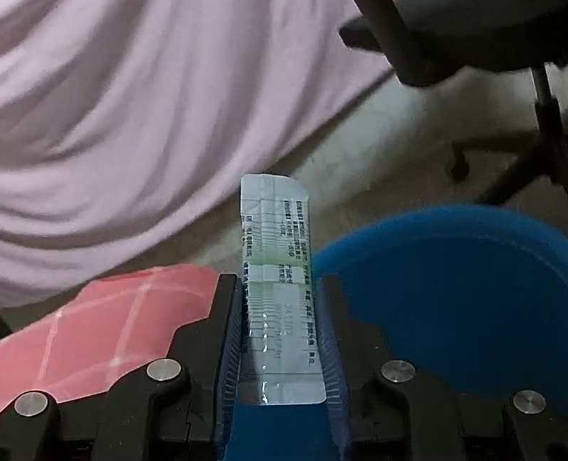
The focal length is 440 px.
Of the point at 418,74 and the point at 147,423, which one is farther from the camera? The point at 418,74.
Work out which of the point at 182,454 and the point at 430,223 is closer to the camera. The point at 182,454.
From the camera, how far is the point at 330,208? 1.235 metres.
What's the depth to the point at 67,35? 0.865 metres.
